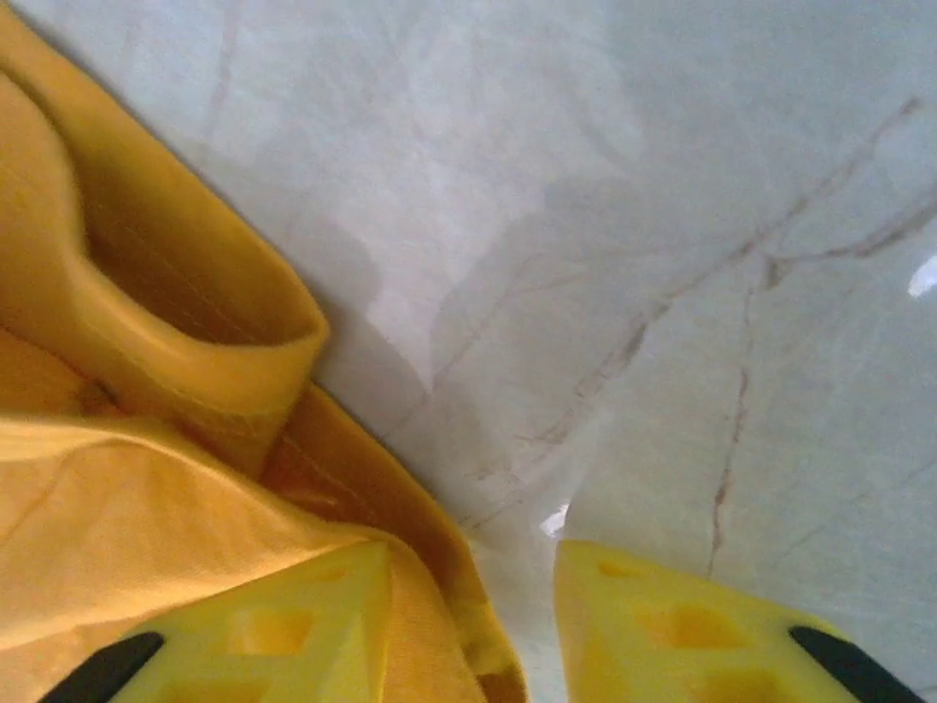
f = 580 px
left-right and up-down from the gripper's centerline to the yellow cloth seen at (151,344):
1.9 inches to the left, then 1.4 inches up.
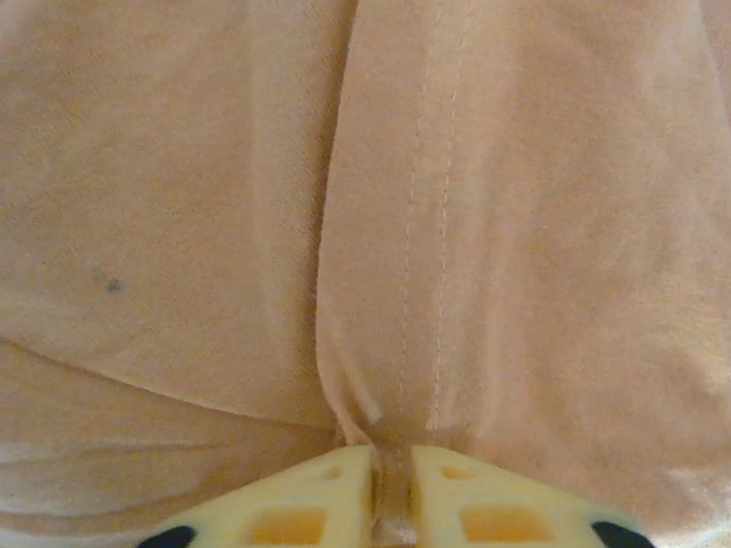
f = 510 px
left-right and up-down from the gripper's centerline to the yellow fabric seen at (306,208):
0.6 inches to the left, then 1.7 inches up.
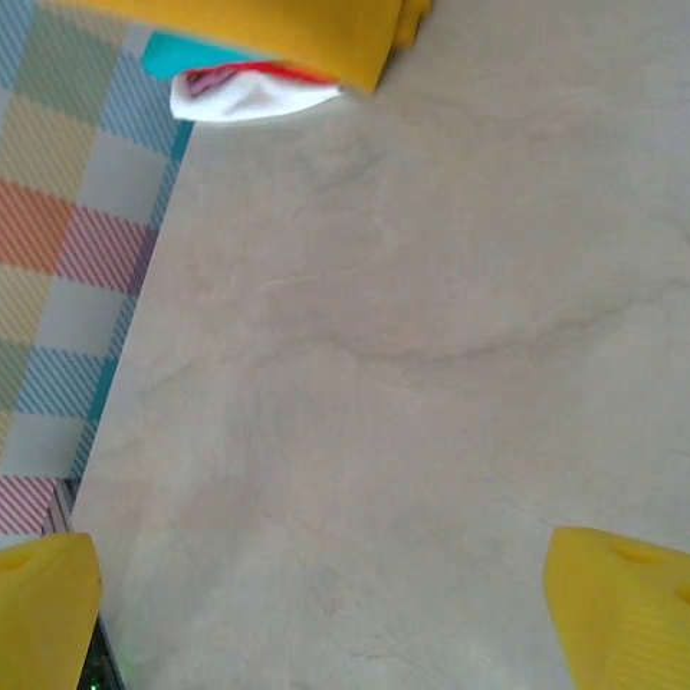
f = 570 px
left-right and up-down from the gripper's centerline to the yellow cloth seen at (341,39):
0.6 inches to the right, then 3.5 inches up.
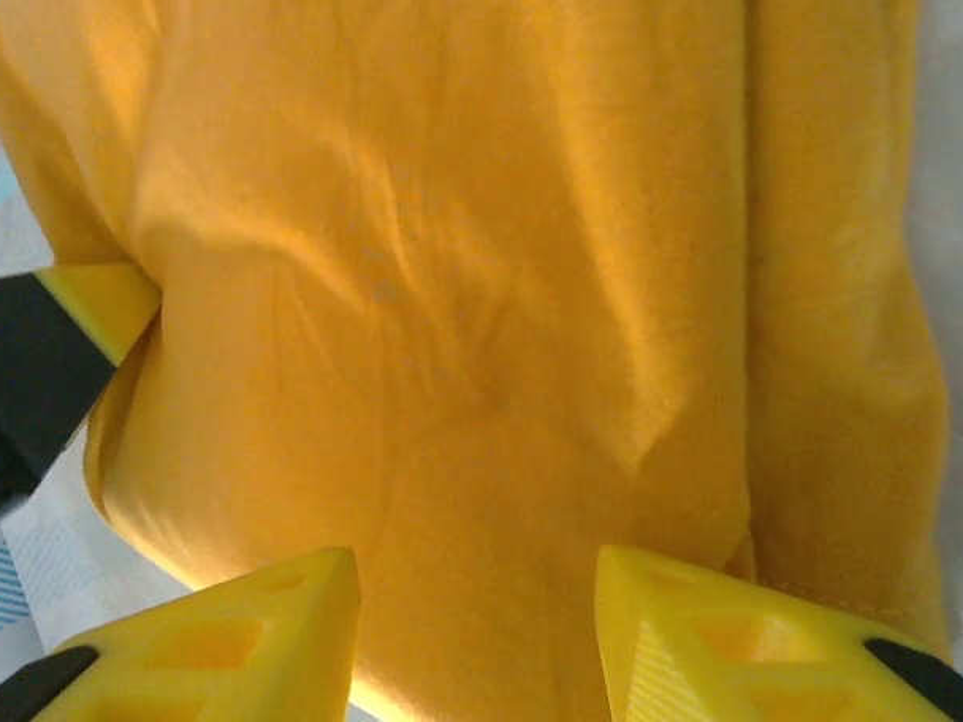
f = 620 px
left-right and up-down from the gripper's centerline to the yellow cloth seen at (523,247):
0.3 inches to the right, then 1.5 inches up.
